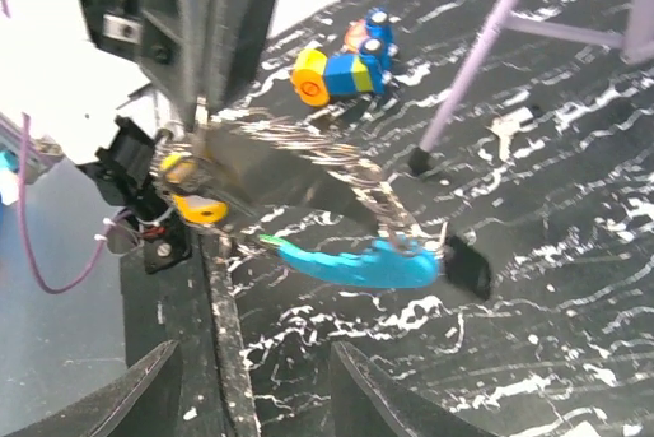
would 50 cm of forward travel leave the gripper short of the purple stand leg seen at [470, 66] No.
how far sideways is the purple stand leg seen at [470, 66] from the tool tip Right 18.7 cm.
